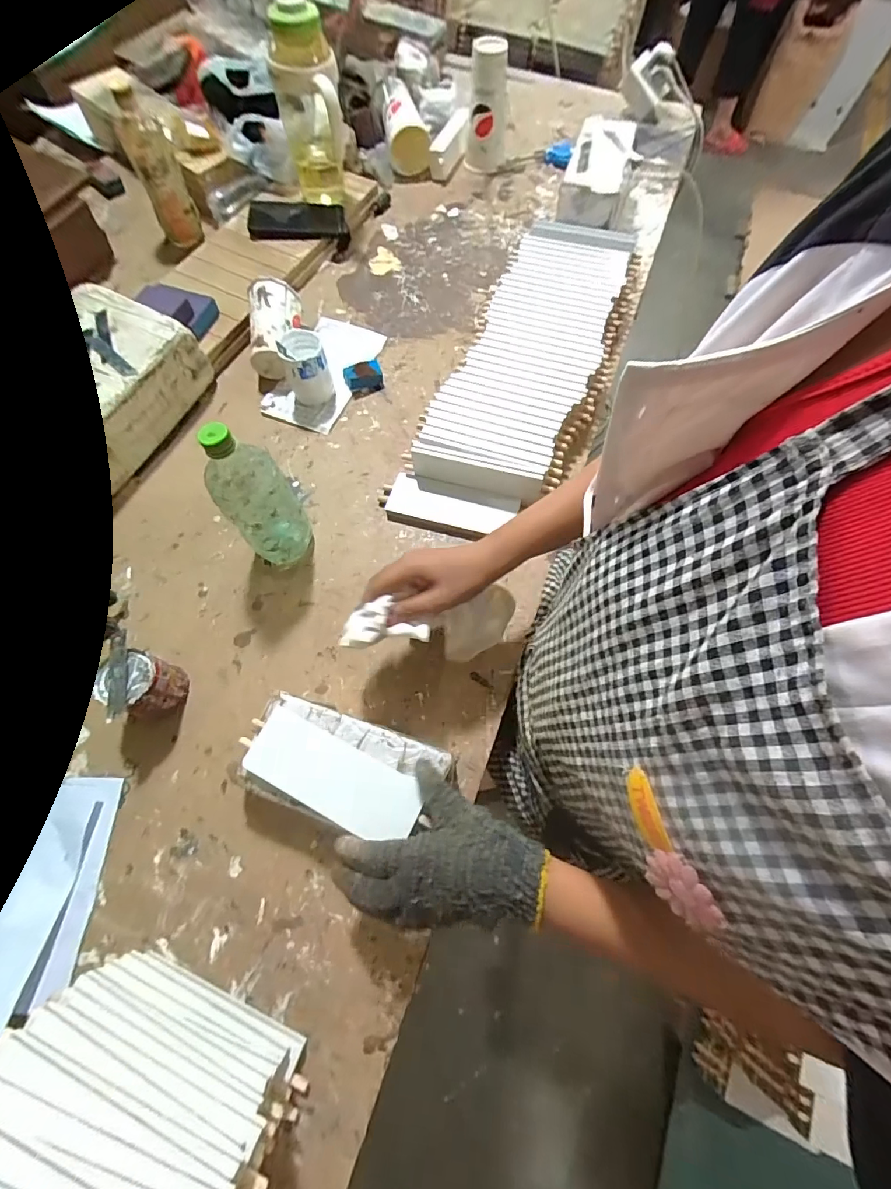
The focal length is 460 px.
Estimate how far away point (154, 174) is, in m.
0.78
